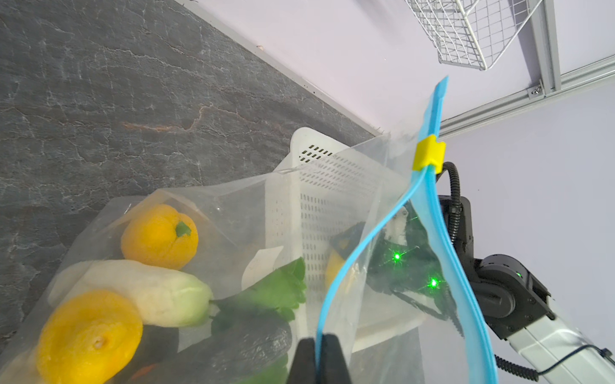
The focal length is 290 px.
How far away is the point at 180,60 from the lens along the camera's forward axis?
38.2cm

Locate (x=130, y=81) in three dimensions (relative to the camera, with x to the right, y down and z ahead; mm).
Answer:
(-201, -117, 328)

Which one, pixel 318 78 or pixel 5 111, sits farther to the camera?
pixel 318 78

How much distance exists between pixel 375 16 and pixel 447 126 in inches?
17.48

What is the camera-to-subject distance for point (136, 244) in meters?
0.258

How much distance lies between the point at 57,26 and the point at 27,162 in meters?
0.135

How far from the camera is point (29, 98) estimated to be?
260mm

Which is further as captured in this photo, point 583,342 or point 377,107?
point 377,107

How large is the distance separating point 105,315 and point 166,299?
0.036m

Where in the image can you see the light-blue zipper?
[430, 223]

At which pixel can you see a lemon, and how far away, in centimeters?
[88, 340], 17.8 centimeters

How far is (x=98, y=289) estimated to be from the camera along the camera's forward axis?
0.205 meters

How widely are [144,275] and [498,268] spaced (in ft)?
1.142

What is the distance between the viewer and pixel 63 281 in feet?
0.768

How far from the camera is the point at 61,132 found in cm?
27.2

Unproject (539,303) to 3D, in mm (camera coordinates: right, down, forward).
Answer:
(240, 107, 292)

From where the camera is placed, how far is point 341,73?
610 mm

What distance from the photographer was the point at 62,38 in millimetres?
289
